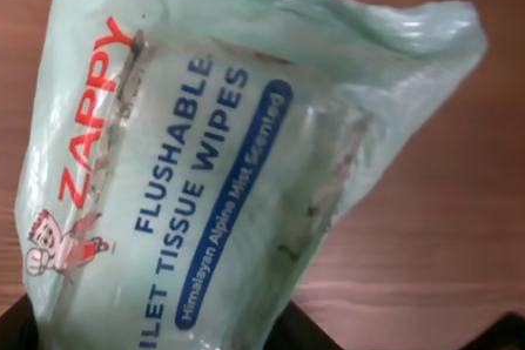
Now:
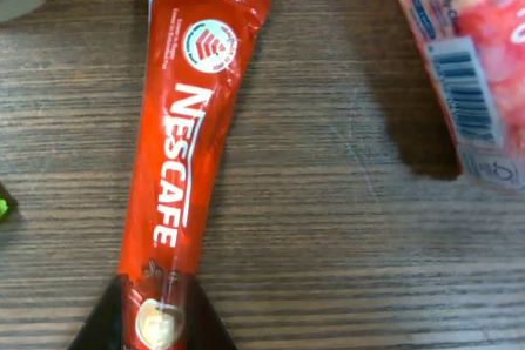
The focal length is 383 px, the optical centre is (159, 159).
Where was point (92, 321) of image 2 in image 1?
on the gripper
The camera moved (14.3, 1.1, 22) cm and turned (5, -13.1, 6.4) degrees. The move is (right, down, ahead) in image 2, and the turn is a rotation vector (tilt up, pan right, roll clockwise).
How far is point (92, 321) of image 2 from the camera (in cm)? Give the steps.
Match in image 1: it moves with the camera, so can't triangulate
Estimated depth ~ 7.0 cm
